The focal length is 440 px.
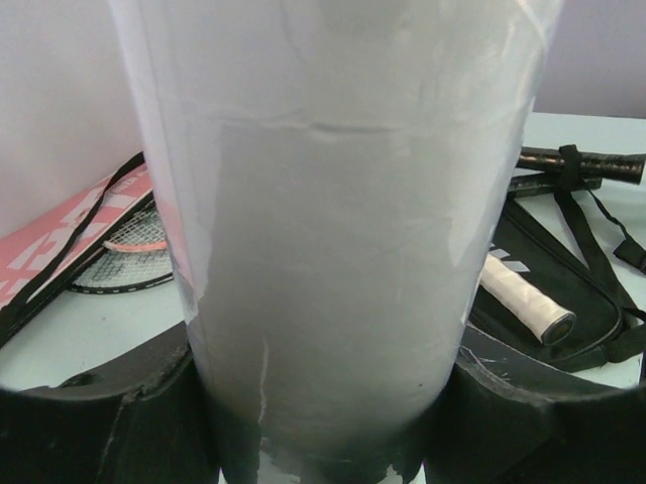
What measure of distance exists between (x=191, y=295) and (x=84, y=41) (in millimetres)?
725

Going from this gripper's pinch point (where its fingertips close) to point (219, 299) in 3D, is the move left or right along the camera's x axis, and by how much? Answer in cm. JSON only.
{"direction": "left", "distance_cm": 1.7}

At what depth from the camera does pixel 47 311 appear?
1.573ft

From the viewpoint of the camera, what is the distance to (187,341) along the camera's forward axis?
0.094 metres

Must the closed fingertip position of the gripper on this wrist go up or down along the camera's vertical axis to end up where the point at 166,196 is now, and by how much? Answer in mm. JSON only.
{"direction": "up", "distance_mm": 25}

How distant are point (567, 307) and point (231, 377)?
0.338 m

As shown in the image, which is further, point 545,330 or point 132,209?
point 132,209

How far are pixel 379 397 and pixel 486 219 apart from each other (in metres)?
0.035

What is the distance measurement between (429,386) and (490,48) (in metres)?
0.059

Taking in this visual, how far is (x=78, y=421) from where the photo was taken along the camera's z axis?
0.048m

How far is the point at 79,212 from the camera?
1.995 feet

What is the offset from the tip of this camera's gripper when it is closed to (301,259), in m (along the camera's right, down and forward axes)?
(-0.004, -0.016, -0.091)

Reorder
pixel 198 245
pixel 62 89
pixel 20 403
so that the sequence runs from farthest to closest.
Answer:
1. pixel 62 89
2. pixel 198 245
3. pixel 20 403

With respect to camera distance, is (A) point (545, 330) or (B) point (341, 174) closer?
(B) point (341, 174)

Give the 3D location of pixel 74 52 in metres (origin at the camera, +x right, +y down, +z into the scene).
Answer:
(-0.361, -0.275, 0.634)

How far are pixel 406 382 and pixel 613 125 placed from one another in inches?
25.57

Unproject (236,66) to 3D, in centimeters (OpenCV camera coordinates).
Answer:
(-0.9, -1.9, 4.7)

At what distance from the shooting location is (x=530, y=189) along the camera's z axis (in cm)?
46.7

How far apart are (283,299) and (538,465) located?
4.1 centimetres

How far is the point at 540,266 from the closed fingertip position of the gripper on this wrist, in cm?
30.3

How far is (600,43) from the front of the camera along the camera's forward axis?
2.025ft

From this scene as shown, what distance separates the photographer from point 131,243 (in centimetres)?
53.4

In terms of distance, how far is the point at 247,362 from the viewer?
0.072 metres

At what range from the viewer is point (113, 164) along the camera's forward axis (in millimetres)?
721

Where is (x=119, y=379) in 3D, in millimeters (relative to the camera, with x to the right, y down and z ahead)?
(-33, 23, 72)

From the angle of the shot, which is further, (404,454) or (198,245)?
(404,454)

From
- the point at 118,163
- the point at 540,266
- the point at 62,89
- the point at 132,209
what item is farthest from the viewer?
the point at 118,163
